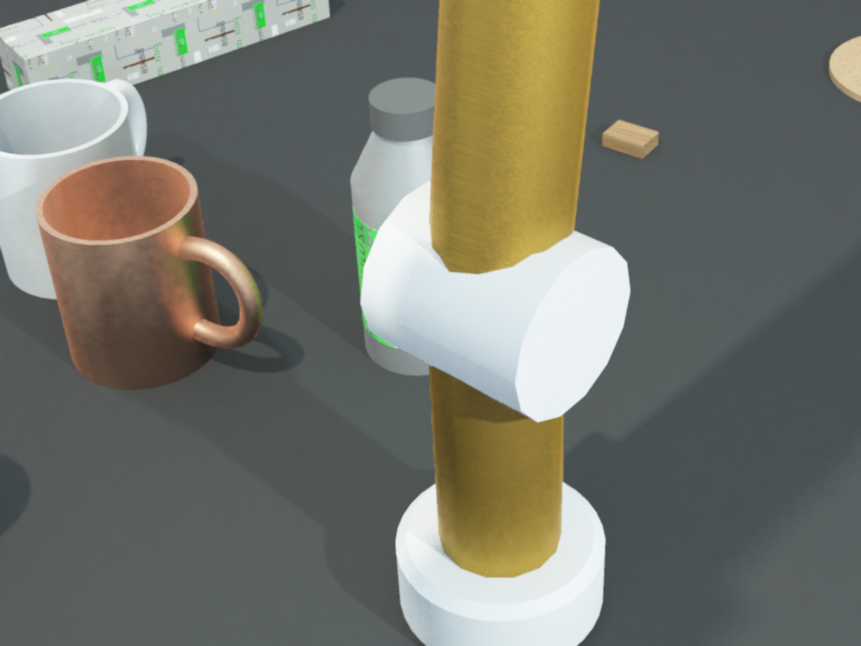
In this image, the depth of the mug seen at (142, 281) is roughly 24 inches.
Comparing the spot at (166, 69) with the spot at (588, 569), the nearer to the camera is the spot at (588, 569).
The camera sees the spot at (119, 112) at a depth of 28 inches.
